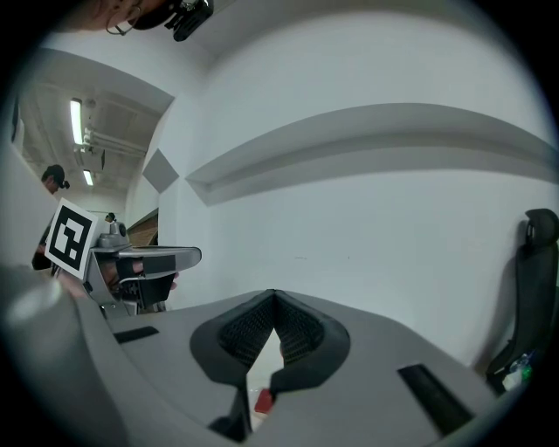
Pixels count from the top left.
Q1. Which sits closer to the camera, the spot at (285, 120) or the spot at (251, 275), in this frame?
A1. Looks like the spot at (285, 120).

Q2. Tell me the distance between the camera and the spot at (282, 169).
A2. Somewhere near 514mm.

Q3. What's the range from the camera to the spot at (358, 143)?
A3. I'd say 383mm.

Q4. Quick one: depth of the spot at (349, 149)?
A4. The spot at (349, 149) sits about 398mm away.

Q5. Depth to the spot at (336, 206), please.
A5. The camera is 421mm from the spot at (336, 206).

Q6. How much distance separates the camera from the spot at (336, 279)?
A6. 412mm, roughly.

